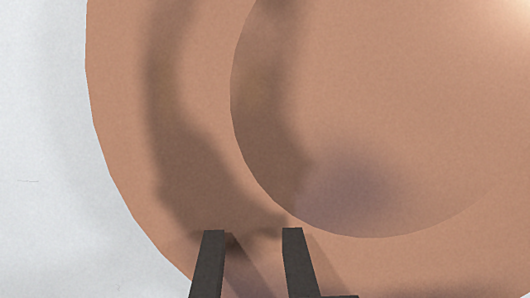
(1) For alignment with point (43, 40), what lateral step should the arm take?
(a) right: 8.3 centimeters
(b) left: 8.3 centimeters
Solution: (b) left: 8.3 centimeters
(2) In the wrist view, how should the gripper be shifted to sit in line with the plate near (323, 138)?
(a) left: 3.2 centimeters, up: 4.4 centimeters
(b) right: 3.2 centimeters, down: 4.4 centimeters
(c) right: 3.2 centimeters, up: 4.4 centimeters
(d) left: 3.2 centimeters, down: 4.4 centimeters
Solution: (c) right: 3.2 centimeters, up: 4.4 centimeters
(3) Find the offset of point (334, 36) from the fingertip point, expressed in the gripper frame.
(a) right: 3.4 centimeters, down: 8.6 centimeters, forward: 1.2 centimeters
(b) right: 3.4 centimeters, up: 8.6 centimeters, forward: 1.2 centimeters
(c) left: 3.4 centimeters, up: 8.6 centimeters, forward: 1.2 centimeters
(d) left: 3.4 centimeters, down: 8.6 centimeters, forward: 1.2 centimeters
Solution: (b) right: 3.4 centimeters, up: 8.6 centimeters, forward: 1.2 centimeters
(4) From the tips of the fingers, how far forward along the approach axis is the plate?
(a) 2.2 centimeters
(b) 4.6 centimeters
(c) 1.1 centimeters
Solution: (c) 1.1 centimeters
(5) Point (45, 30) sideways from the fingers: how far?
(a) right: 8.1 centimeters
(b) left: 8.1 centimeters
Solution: (b) left: 8.1 centimeters
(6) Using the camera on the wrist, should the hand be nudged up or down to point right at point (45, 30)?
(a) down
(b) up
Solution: (b) up
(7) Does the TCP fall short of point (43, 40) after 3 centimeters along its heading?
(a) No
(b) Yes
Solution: (a) No
